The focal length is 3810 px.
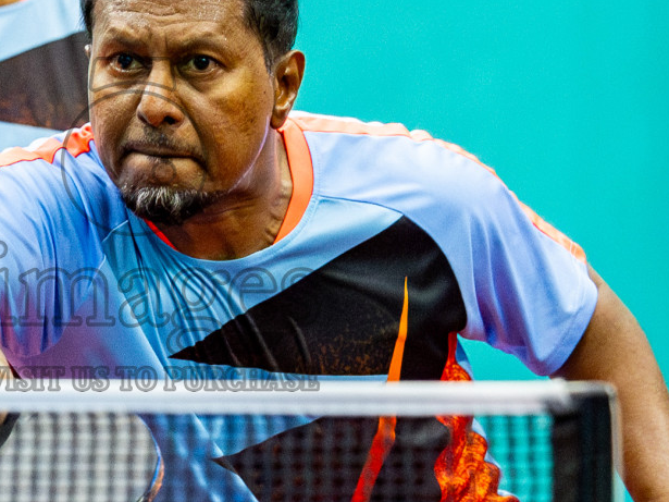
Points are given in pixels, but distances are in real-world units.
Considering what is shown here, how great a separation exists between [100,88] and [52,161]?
237mm

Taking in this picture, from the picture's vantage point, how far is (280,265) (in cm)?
481

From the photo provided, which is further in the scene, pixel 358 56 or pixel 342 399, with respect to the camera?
pixel 358 56

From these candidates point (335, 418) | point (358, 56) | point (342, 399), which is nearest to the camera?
point (342, 399)

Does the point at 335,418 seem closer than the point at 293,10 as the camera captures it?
Yes

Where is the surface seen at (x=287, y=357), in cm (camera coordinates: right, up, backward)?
(-6, -13, -474)

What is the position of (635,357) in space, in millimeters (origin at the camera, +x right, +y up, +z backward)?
(397, -141, -5053)

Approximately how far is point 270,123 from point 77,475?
4.88 feet

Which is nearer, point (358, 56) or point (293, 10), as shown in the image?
point (293, 10)

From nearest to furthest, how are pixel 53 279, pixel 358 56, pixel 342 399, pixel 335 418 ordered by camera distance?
pixel 342 399 → pixel 335 418 → pixel 53 279 → pixel 358 56

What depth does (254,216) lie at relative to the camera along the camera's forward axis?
489cm

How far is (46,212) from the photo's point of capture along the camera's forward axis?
4.80m

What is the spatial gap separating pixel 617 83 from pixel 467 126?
55 centimetres

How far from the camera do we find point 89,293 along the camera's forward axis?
4.78 m

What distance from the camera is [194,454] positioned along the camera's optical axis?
4.24m

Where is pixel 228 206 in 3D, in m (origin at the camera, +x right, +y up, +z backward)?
(-0.13, 0.06, -4.84)

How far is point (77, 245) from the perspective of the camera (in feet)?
15.9

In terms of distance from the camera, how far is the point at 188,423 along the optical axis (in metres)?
4.22

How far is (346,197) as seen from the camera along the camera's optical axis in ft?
16.2

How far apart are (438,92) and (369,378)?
20.2 feet

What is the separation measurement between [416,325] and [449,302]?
0.06 metres

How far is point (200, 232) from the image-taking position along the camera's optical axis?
4.85m

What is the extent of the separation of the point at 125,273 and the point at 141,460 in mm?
1266
